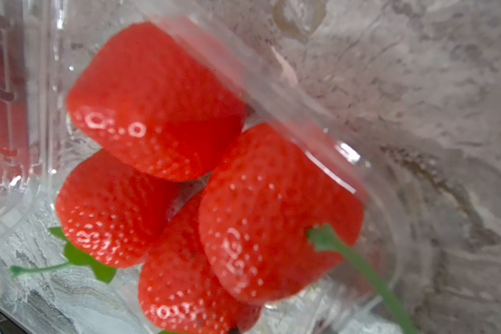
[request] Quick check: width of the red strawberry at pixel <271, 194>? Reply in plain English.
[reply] That'd be about 3.7 cm.
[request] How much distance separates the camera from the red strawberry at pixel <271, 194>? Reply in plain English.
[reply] The red strawberry at pixel <271, 194> sits about 7.8 cm away.
